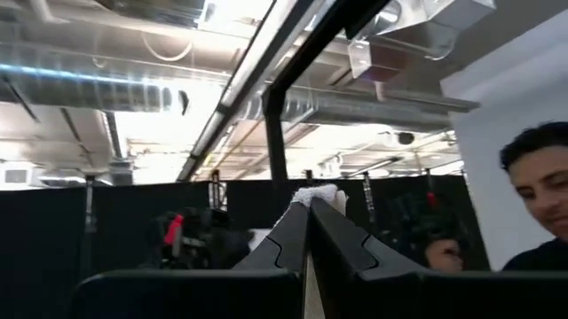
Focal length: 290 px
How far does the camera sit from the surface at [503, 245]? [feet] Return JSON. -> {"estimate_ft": 8.5}
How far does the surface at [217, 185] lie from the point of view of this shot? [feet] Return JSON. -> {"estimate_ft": 3.7}
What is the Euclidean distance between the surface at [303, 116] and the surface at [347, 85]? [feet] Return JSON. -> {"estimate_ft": 1.9}
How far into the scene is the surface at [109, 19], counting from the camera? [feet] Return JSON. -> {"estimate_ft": 5.8}
